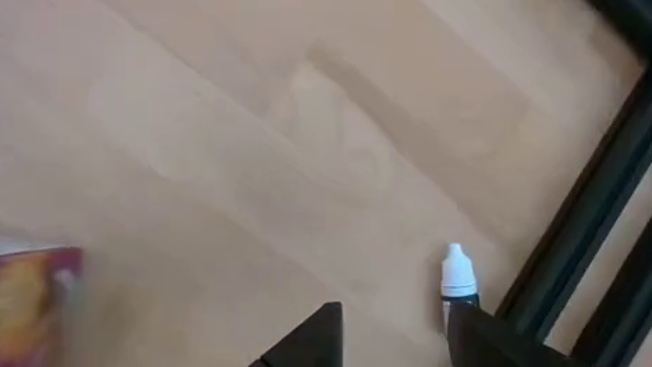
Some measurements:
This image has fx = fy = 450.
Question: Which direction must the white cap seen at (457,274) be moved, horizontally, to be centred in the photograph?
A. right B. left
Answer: B.

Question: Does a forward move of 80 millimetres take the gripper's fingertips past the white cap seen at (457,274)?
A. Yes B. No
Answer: B.

